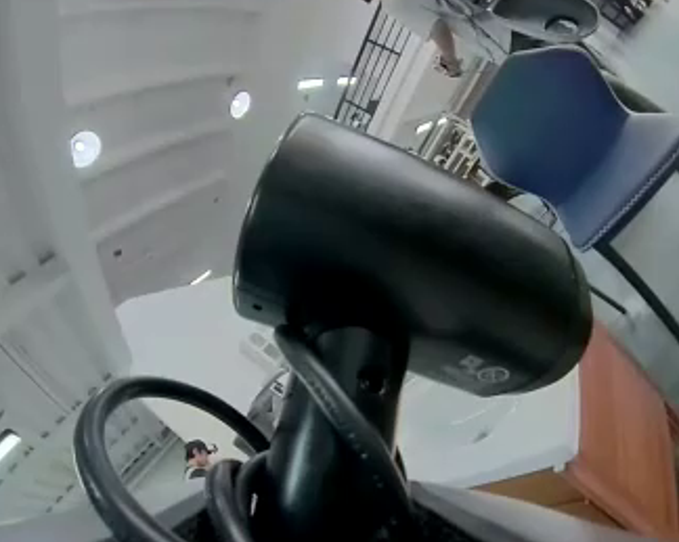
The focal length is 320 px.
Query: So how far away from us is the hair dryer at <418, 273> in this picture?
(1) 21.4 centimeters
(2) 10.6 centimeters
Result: (2)
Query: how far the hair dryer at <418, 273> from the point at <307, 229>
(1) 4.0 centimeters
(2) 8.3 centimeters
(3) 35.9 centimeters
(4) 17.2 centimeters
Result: (1)
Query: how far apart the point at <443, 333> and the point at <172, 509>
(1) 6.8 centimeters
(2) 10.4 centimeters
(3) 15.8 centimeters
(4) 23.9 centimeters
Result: (2)
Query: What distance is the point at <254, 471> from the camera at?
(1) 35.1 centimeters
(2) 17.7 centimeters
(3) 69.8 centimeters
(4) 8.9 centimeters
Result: (4)
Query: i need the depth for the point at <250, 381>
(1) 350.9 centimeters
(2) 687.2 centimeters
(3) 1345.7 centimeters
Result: (1)
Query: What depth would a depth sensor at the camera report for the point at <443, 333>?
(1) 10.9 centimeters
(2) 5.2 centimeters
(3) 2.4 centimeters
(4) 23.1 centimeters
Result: (1)
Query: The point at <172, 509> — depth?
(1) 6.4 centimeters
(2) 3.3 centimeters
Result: (1)
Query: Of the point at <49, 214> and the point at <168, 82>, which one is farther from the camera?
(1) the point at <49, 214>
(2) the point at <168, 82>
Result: (2)
